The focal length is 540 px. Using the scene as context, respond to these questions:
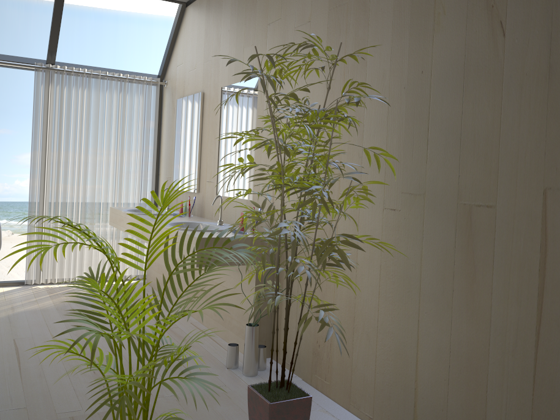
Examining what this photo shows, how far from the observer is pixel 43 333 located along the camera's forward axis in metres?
3.75

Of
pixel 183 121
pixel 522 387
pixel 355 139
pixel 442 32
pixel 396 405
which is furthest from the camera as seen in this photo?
pixel 183 121

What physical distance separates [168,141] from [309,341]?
3.02 meters

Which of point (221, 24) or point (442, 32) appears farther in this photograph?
point (221, 24)

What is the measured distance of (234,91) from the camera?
4.06 meters

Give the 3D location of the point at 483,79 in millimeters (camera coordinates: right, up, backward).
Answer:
(780, 498, -2064)

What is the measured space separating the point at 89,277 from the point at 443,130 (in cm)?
155

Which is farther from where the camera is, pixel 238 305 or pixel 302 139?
pixel 238 305

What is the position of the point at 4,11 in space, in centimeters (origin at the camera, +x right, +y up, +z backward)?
(-719, 518, -1373)

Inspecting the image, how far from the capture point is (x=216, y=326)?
3939 mm

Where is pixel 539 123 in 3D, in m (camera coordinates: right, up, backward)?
(0.89, 0.30, -1.86)

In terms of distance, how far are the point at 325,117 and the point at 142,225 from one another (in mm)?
2532

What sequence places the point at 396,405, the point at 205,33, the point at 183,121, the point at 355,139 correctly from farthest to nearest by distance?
the point at 183,121 > the point at 205,33 > the point at 355,139 > the point at 396,405

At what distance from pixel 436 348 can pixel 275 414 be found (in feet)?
2.33

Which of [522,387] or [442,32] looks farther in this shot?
[442,32]

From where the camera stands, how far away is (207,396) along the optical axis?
2871 mm

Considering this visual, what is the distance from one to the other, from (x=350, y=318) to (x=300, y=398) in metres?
0.64

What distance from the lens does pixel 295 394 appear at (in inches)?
89.2

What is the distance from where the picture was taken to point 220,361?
3.40m

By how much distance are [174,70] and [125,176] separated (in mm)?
1174

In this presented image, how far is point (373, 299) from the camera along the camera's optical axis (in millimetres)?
2631

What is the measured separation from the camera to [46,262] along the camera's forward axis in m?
5.12

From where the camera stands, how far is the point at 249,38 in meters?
3.85
